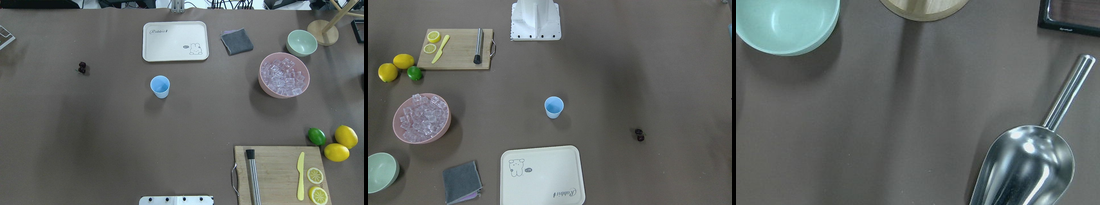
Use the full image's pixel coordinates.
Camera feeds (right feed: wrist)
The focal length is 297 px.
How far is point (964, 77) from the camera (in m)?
0.392
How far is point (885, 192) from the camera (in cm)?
38.1
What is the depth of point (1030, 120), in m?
0.384
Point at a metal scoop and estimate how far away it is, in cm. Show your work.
Location: (1023, 186)
Edge pixels: (1013, 127), (1073, 174)
Size in pixels = √((1073 − 1013)² + (174 − 127)²) = 76 px
Physical size ≈ 8.8 cm
Depth = focal length × physical size / size in pixels = 297 × 8.8 / 76 = 34.4 cm
